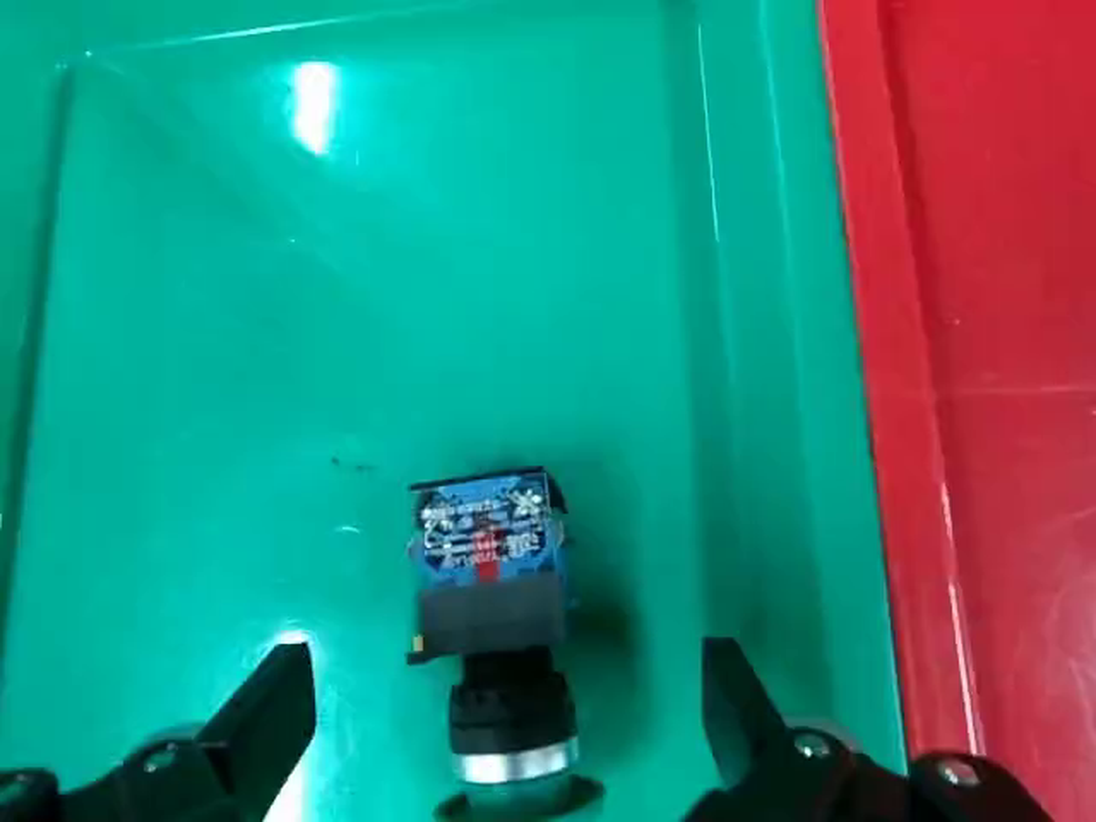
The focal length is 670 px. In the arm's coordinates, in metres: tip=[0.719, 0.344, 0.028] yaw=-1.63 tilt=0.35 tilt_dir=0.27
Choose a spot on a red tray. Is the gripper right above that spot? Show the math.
Red tray: pixel (964, 101)
Spot straight below the gripper: (513, 646)
Error right in the picture ≈ 0.127 m
Error up in the picture ≈ 0.145 m
Picture right, in the arm's axes = (cos(yaw), sin(yaw)) = (cos(-1.63), sin(-1.63)) = (-0.059, -0.998)
Picture up, in the arm's axes = (-sin(yaw), cos(yaw)) = (0.998, -0.059)
Move = error right × picture right + error up × picture up = 0.127 × (-0.059, -0.998) + 0.145 × (0.998, -0.059) = (0.137, -0.135) m
New position = tip + move = (0.719, 0.344) + (0.137, -0.135) = (0.856, 0.209) m
Length of the move = √(0.137² + (-0.135)²) = 0.192 m
Lined up (within 0.02 m)? 0.192 ≥ 0.02, so no
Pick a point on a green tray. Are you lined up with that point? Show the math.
Green tray: pixel (367, 256)
Spot straight below the gripper: (513, 646)
Error right in the picture ≈ -0.049 m
Error up in the picture ≈ 0.110 m
Picture right, in the arm's axes = (cos(yaw), sin(yaw)) = (cos(-1.63), sin(-1.63)) = (-0.059, -0.998)
Picture up, in the arm's axes = (-sin(yaw), cos(yaw)) = (0.998, -0.059)
Move = error right × picture right + error up × picture up = -0.049 × (-0.059, -0.998) + 0.110 × (0.998, -0.059) = (0.113, 0.042) m
New position = tip + move = (0.719, 0.344) + (0.113, 0.042) = (0.832, 0.386) m
Length of the move = √(0.113² + 0.042²) = 0.121 m
Lined up (within 0.02 m)? 0.121 ≥ 0.02, so no
